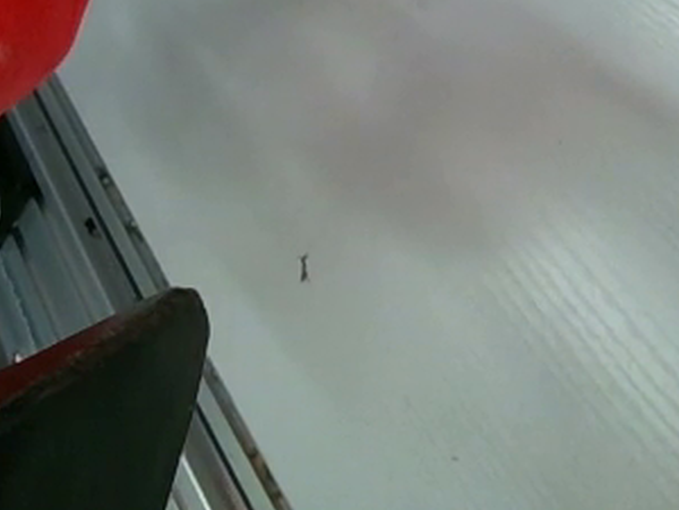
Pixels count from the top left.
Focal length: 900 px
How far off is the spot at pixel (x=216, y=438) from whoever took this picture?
434 millimeters.

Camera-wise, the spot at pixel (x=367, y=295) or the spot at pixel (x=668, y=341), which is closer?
The spot at pixel (x=668, y=341).

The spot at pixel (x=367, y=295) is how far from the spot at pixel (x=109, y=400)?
260 millimeters.

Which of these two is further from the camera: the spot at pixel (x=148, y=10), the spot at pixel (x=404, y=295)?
The spot at pixel (x=148, y=10).

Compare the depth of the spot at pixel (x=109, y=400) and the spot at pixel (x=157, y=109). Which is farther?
The spot at pixel (x=157, y=109).

